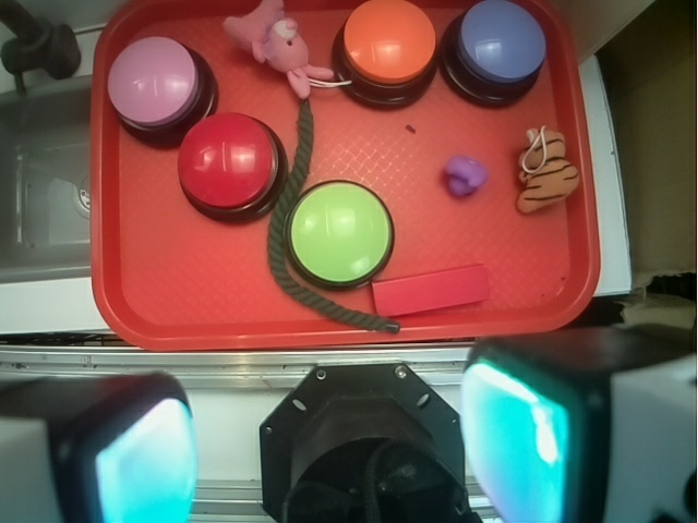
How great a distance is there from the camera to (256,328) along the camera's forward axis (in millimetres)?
285

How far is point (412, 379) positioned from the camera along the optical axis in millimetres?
267

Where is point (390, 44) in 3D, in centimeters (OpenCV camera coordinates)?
(4.5, -16.9, 26.5)

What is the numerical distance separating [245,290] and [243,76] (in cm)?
18.0

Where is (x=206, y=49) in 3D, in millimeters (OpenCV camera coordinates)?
(-108, -187, 299)

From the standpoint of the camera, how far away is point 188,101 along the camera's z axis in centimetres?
26.8

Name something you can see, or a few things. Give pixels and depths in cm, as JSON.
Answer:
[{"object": "white bench", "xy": [55, 305], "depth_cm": 28.6}, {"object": "metal rail", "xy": [217, 360], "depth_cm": 28.5}]

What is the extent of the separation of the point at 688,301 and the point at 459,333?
219 mm

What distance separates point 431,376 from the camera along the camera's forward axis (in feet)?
0.92

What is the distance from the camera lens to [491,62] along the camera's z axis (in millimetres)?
269

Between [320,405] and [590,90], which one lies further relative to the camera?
[590,90]

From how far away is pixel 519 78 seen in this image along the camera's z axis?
0.27 m

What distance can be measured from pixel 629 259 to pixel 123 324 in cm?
43.4

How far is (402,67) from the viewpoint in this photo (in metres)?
0.27

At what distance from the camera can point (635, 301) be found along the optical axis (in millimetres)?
295

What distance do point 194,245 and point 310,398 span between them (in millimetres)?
151
